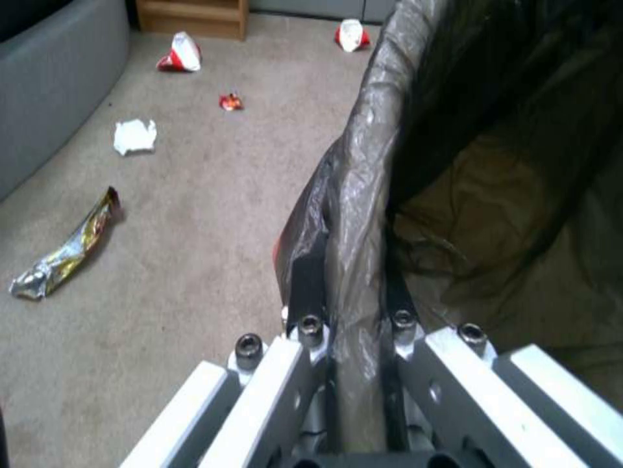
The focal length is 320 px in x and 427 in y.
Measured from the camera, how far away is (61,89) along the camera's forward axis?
695 mm

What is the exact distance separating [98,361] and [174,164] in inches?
16.30

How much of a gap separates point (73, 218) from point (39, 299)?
0.474ft

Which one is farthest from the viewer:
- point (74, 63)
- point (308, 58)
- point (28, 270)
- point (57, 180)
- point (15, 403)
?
point (308, 58)

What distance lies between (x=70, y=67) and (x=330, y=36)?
955 mm

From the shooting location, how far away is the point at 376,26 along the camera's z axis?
1.502 metres

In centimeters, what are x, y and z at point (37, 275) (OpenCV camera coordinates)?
(-40.3, 4.0, 46.7)

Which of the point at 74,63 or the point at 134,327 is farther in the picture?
the point at 74,63

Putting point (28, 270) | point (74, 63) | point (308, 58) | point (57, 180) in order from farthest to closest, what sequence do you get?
point (308, 58) > point (74, 63) > point (57, 180) > point (28, 270)

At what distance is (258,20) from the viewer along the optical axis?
4.545 feet

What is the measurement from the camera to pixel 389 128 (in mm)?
118

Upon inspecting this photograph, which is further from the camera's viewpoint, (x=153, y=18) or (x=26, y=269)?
(x=153, y=18)

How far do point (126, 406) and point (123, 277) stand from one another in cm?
17.2

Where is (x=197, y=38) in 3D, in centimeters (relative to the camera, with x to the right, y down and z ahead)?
(-43.1, -57.2, 120.5)

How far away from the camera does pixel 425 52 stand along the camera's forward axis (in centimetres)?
13.3

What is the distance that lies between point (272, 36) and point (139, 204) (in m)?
0.875

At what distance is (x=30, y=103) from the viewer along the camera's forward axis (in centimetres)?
62.0

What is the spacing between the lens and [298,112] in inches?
36.71

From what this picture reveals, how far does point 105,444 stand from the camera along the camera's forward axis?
363 mm

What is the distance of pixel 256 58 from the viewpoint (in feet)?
3.713

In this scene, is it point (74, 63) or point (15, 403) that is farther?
point (74, 63)

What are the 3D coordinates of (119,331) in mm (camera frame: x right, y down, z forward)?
(-270, 98, 448)

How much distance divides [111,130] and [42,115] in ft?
0.456
